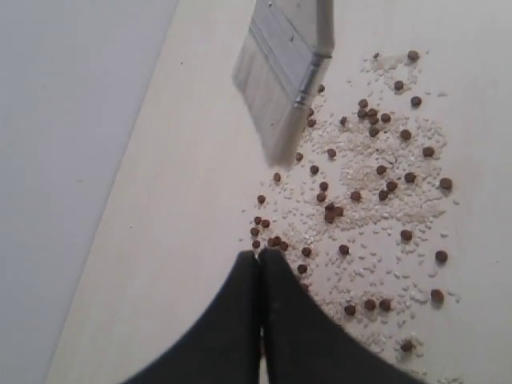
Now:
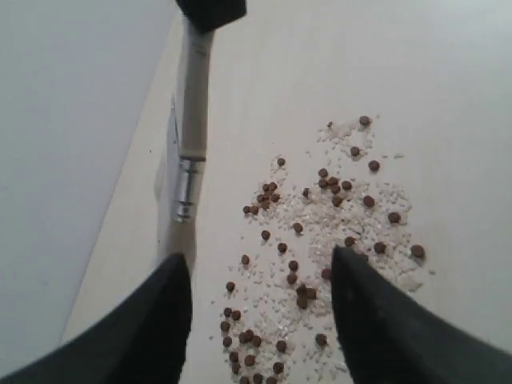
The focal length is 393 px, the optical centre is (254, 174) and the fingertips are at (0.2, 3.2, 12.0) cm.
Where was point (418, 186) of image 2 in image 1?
[456, 125]
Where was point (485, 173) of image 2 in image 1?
out of view
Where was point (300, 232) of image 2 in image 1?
[333, 157]
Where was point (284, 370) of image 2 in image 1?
[307, 270]
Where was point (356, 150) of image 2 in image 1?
[400, 84]
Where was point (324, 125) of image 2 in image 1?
[370, 55]
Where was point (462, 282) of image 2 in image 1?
[483, 213]
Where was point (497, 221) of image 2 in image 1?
out of view
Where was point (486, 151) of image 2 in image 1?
out of view
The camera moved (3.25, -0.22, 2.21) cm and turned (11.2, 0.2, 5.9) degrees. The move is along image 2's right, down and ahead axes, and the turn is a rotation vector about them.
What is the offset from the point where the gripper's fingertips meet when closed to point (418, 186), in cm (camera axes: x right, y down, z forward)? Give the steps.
Match in image 1: (456, 125)
Lens distortion: small
Corrected for the turn = (456, 125) rotated by (-11.2, -0.2, -5.9) degrees = (450, 182)
Shift in x = 450 - 418 = 32 px
Pixels from centre = 450 - 254 = 196 px
Depth = (focal length × move right - pixels from centre × move ahead) / shift = (393 × 3.25 - 196 × 2.21) / 32 = (1277.25 - 433.16) / 32 = 844.09 / 32 = 26.4 cm
Right of the camera ≈ 10.9 cm
Down from the camera ≈ 0.8 cm
Offset = (right, down, depth) - fingertips = (10.9, 0.8, 26.4) - (0.2, 3.2, 12.0) = (10.7, -2.4, 14.4) cm
Between the fingers? no
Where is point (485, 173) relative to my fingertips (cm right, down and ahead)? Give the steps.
Match in image 1: out of view, so can't triangulate
Depth by eye ≈ 24.4 cm
Right of the camera ≈ 14.1 cm
Down from the camera ≈ -0.1 cm
Offset = (right, down, depth) - fingertips = (14.1, -0.1, 24.4) - (0.2, 3.2, 12.0) = (13.9, -3.3, 12.4) cm
Between the fingers? no
